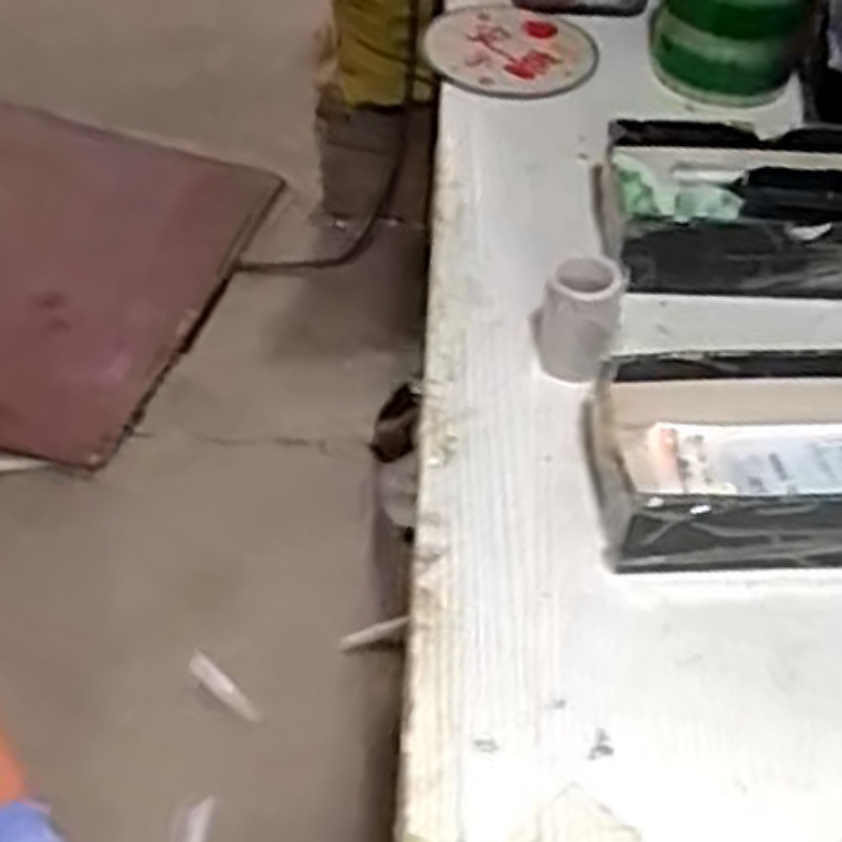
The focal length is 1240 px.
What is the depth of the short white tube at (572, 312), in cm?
69.5
